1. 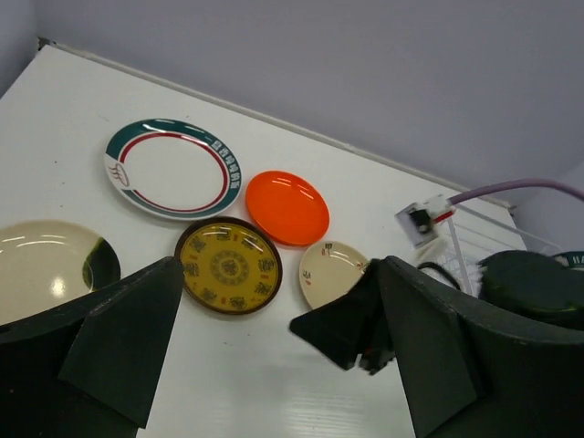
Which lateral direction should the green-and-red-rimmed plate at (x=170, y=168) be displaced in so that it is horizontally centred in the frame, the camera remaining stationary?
Right.
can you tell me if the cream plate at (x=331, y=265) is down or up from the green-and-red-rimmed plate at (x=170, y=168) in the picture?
Down.
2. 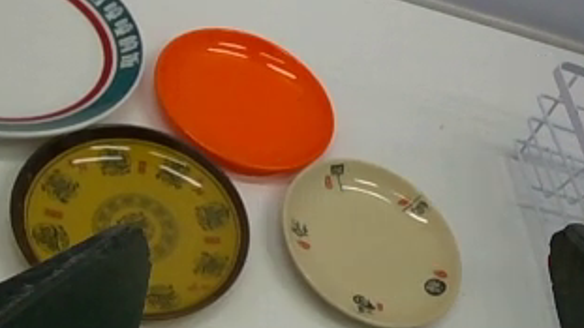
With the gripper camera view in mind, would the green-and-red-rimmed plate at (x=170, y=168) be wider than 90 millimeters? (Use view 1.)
Yes.
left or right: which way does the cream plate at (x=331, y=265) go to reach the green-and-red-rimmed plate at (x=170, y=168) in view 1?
Left.
